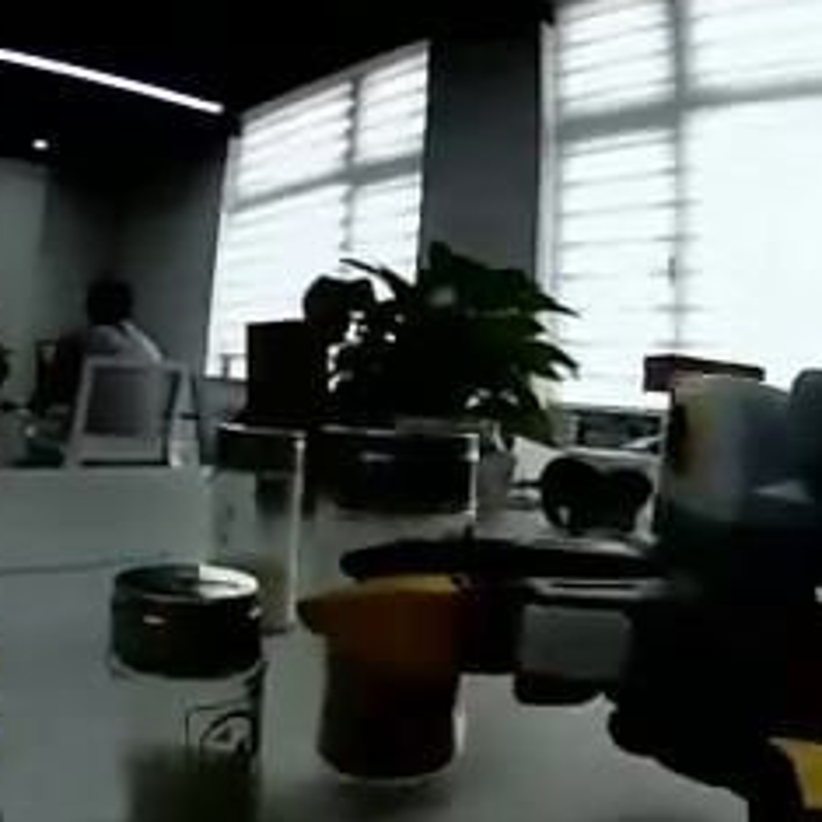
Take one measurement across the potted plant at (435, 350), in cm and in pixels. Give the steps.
Physical span ≈ 37.1 cm
Edge pixels: (317, 282), (547, 415)
Span in the image = sqrt((547 - 317)^2 + (415 - 282)^2) = 266 px
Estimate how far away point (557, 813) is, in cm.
23.5
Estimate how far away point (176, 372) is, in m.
2.670
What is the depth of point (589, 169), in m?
2.576
